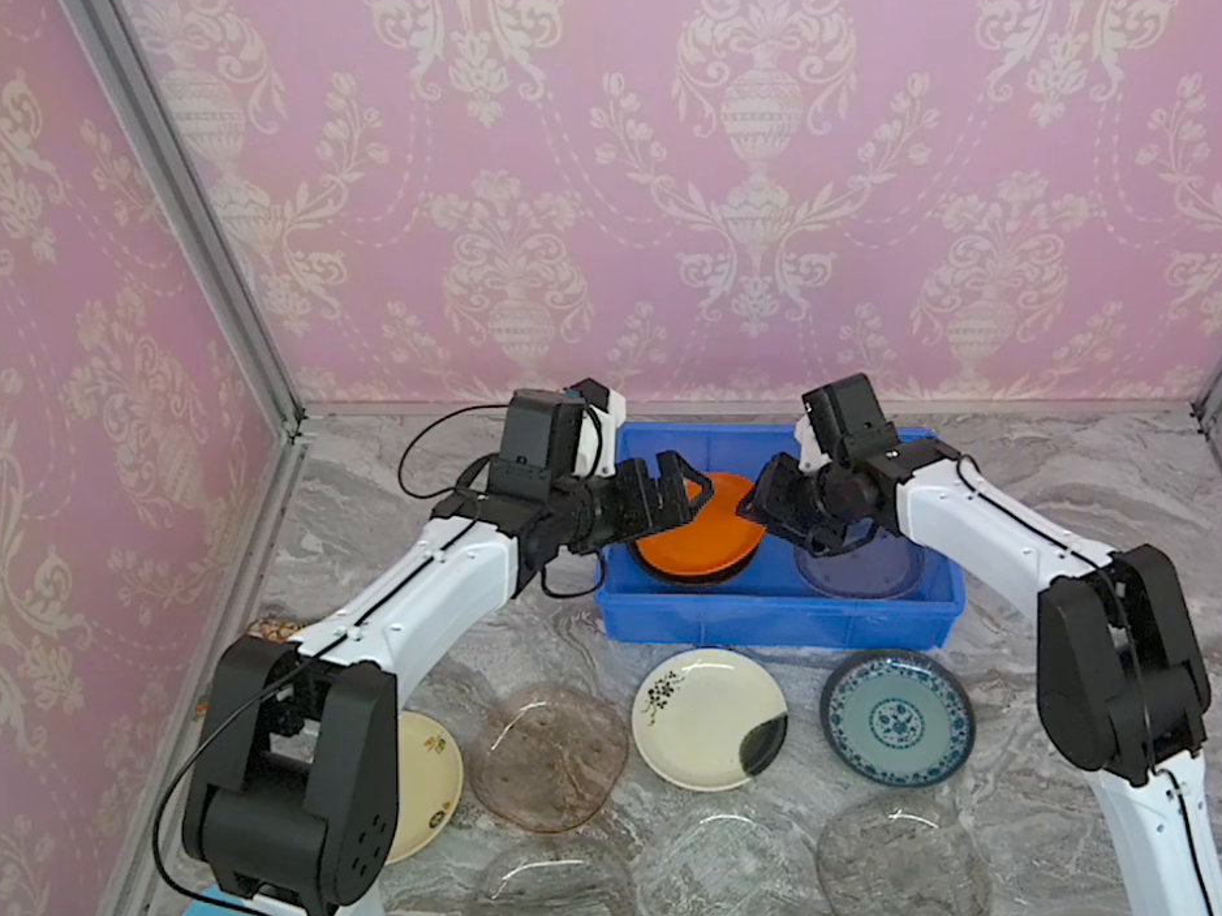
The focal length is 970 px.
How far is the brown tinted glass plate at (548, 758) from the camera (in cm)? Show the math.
Opposite edges: (494, 813), (603, 703)
Real size ≈ 14.5 cm
Size in pixels = √((603 - 494)² + (813 - 703)²) = 155 px
Depth = focal length × real size / size in pixels = 970 × 14.5 / 155 = 90.7 cm
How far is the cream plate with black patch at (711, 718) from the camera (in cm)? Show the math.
Opposite edges: (711, 645), (711, 791)
Real size ≈ 14.6 cm
Size in pixels = 791 - 645 = 146 px
Depth = focal length × real size / size in pixels = 970 × 14.6 / 146 = 97.0 cm
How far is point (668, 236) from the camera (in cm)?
107.6
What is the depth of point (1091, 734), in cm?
61.2
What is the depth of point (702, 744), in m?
0.940
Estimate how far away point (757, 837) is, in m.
0.888
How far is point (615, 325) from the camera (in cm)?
117.1
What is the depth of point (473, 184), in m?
1.028
